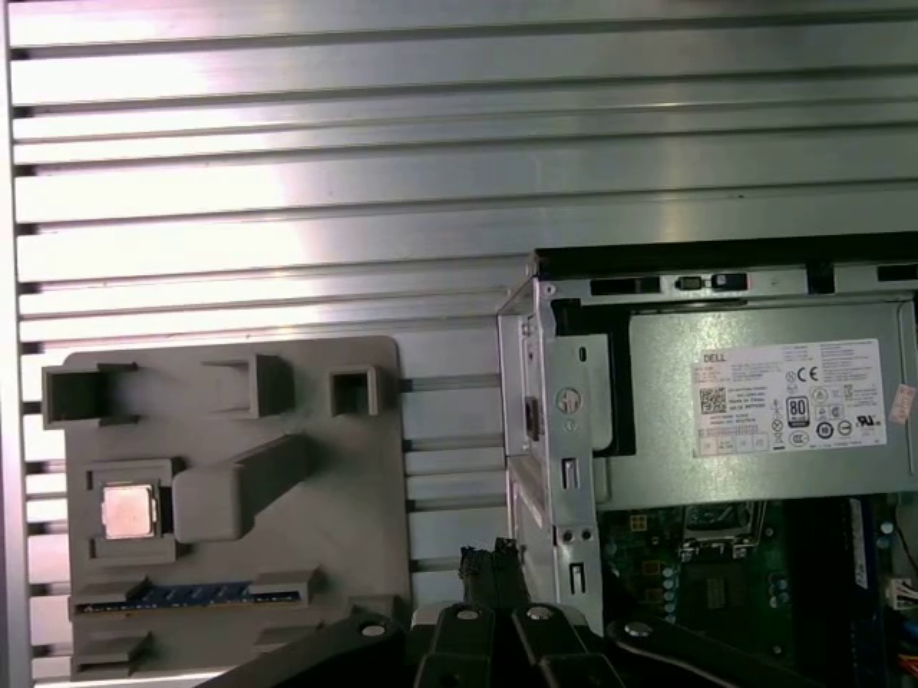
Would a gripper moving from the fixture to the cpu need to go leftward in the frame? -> Yes.
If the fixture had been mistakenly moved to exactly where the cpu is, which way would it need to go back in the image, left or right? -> Right.
